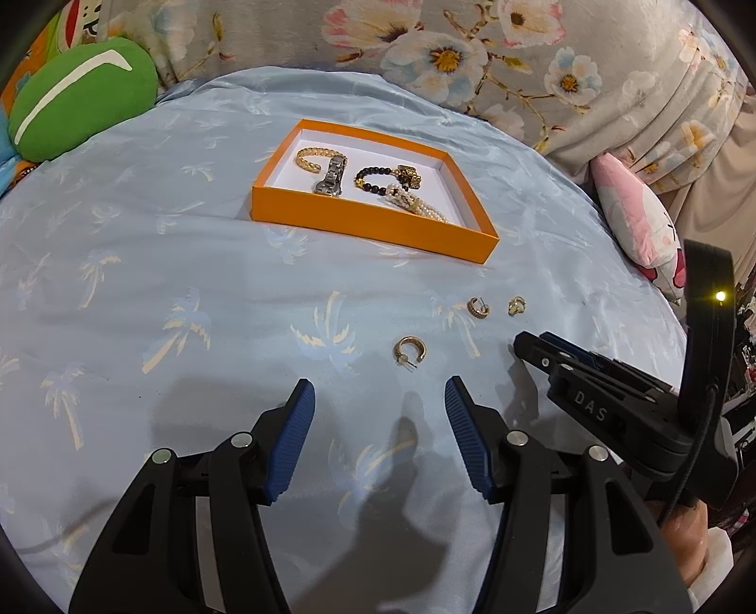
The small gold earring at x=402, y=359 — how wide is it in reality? 1.8 centimetres
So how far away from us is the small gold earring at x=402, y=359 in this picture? 16.3 centimetres
